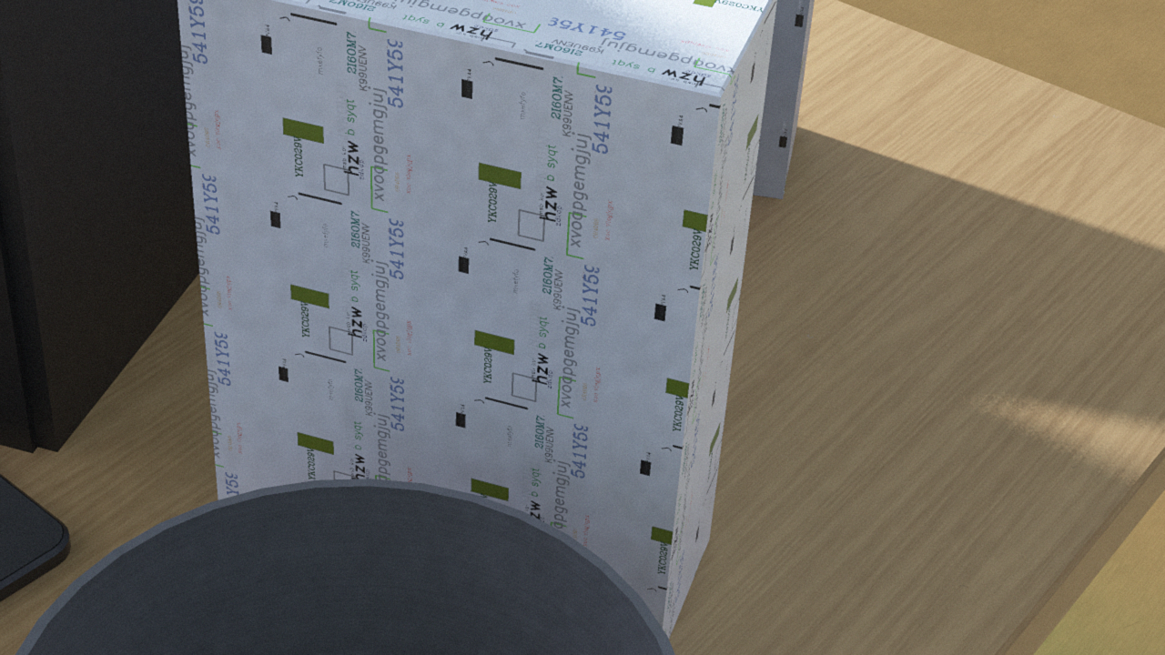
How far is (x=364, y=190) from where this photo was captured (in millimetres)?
564

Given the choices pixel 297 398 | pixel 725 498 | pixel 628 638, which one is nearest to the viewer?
pixel 628 638

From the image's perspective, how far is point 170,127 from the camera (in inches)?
28.80

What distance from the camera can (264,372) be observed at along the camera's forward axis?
2.029ft

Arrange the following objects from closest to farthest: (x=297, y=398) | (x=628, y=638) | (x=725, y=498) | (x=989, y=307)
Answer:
(x=628, y=638), (x=297, y=398), (x=725, y=498), (x=989, y=307)

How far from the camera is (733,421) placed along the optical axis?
0.734m

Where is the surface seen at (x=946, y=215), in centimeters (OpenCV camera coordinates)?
(15.1, -4.7, 84.4)

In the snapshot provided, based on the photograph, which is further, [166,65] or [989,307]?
[989,307]

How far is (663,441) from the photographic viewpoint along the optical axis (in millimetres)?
583

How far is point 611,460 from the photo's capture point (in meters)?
0.594

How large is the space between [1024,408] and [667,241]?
0.839 ft

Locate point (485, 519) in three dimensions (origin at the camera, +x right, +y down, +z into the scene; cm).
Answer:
(-2.7, 5.3, 55.8)

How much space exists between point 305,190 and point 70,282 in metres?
0.148

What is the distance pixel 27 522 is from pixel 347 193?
18.2 cm

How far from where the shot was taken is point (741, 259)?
1.988ft

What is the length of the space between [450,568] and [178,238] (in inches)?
9.51

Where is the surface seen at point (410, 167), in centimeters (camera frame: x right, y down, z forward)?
(-4.7, -4.4, 55.4)

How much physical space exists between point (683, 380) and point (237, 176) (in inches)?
5.46

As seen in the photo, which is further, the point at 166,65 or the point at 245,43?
the point at 166,65

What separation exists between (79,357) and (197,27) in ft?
0.628

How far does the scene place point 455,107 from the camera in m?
0.538

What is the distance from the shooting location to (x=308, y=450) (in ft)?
2.075
